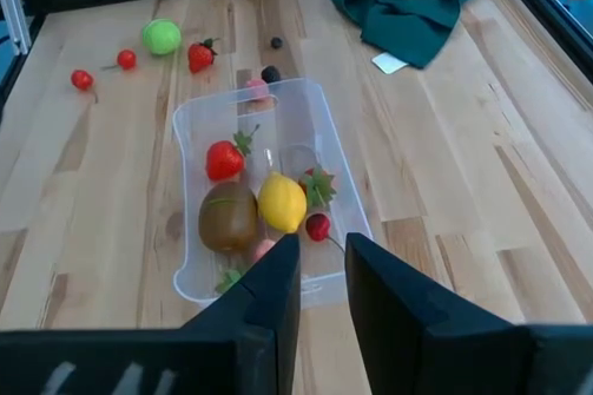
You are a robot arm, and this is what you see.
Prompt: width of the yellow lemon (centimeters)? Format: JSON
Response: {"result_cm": 4.5}

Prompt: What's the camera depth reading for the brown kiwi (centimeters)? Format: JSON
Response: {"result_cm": 33.3}

